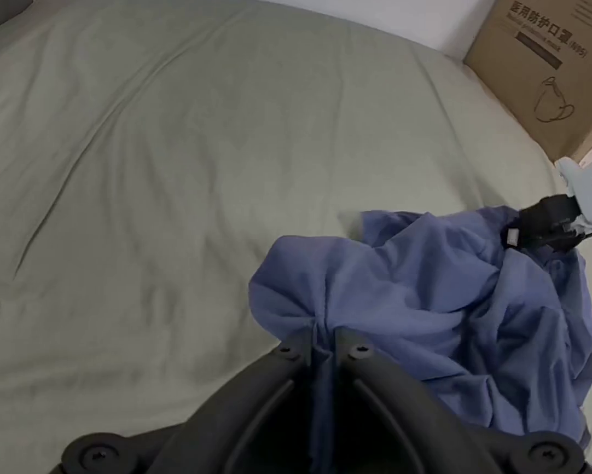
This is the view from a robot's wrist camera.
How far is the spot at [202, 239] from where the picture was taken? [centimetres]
It's about 24.9 centimetres away.

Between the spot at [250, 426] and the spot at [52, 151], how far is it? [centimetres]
The distance is about 33.9 centimetres.

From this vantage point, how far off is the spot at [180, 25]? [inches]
Roughly 19.7 inches from the viewpoint.

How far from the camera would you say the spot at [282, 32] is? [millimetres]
That's 579 millimetres.

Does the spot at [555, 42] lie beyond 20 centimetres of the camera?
yes

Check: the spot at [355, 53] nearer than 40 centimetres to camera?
no

